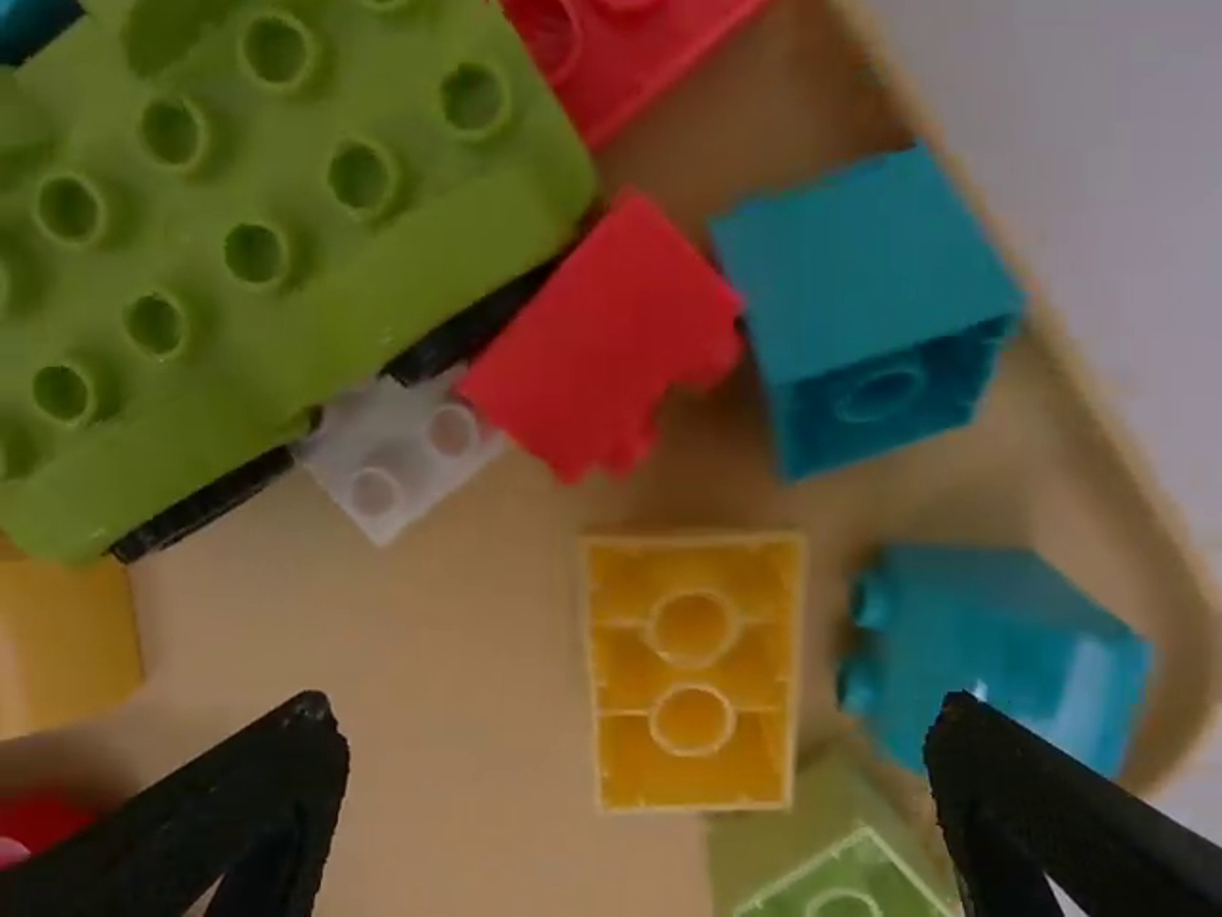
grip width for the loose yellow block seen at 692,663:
3 centimetres.
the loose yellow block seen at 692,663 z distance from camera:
11 centimetres.
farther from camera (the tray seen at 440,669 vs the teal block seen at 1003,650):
The tray.
